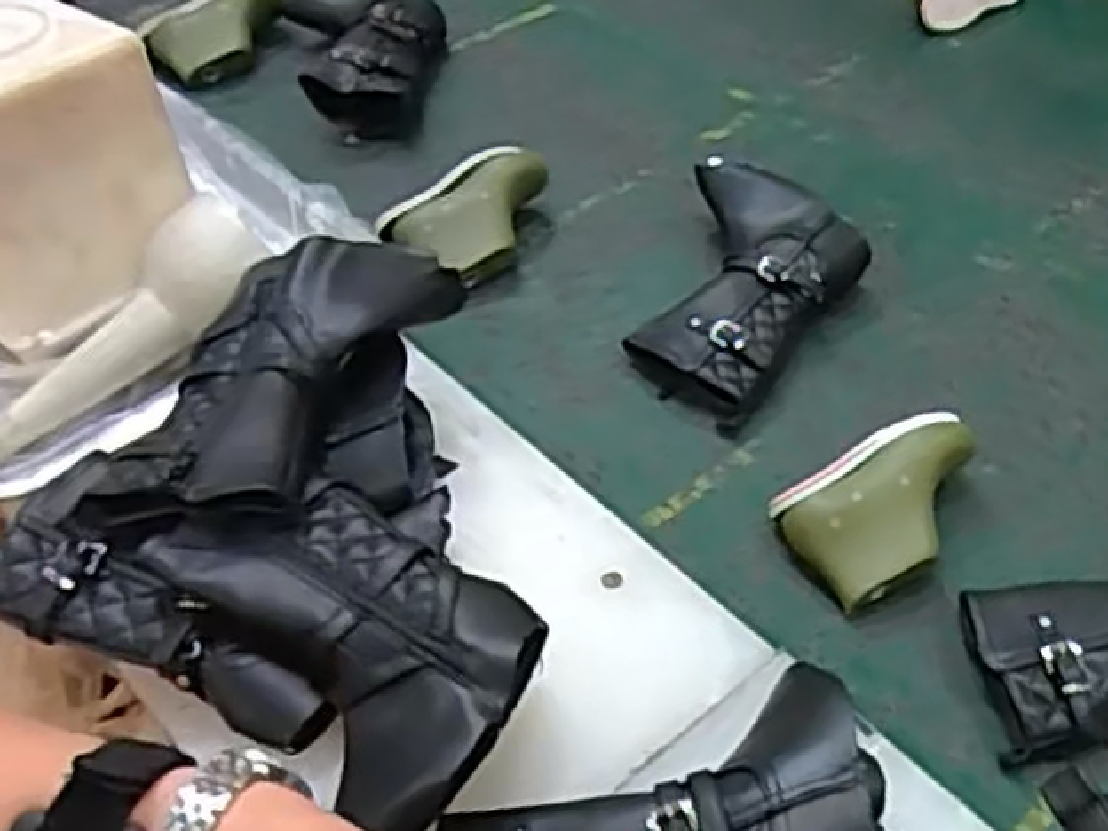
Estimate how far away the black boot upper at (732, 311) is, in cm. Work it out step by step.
Edge pixels: (801, 186), (664, 394)
Real span ≈ 17.3 cm
Span in pixels = √((801 − 664)² + (394 − 186)²) = 249 px
Focal length ≈ 1200 px
Depth = focal length × real span / span in pixels = 1200 × 17.3 / 249 = 83.4 cm
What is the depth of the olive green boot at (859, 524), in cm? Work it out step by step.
Edge pixels: (790, 551), (972, 433)
Real span ≈ 12.7 cm
Span in pixels = √((972 − 790)² + (551 − 433)²) = 217 px
Depth = focal length × real span / span in pixels = 1200 × 12.7 / 217 = 70.2 cm
